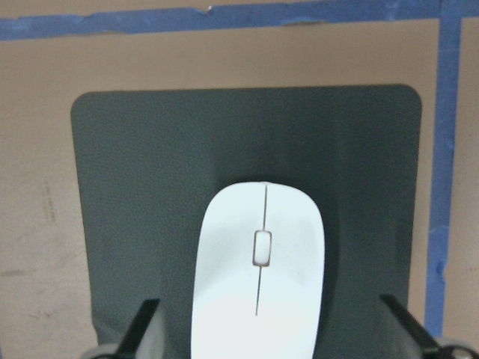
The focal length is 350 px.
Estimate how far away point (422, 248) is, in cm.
17.4
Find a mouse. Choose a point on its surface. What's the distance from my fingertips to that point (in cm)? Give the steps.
Where the fingertips would meet: at (266, 304), depth ≈ 16.0 cm
Mouse: at (260, 269), depth ≈ 15.6 cm
Ahead = object depth - fingertip depth = 15.6 - 16.0 = -0.4 cm
Right of the fingertips ≈ -0.3 cm
Down from the fingertips ≈ -1.7 cm
Total distance = √(ahead² + right² + down²) = √((-0.4)² + (-0.3)² + (-1.7)²) = 1.8 cm
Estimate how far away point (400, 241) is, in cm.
17.3
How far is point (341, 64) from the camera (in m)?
0.159
